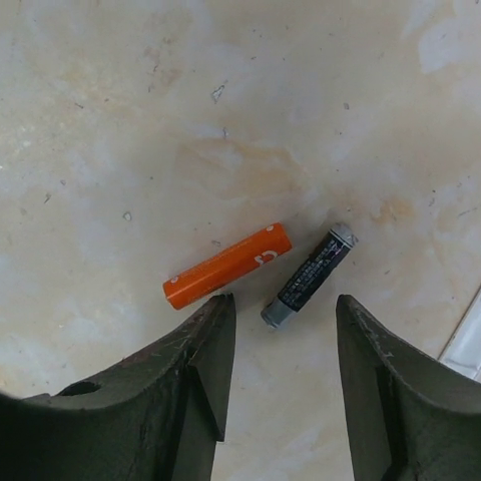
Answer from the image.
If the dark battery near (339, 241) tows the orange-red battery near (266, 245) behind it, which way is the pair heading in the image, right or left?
right
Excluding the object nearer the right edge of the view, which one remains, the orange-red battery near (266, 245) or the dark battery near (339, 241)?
the orange-red battery
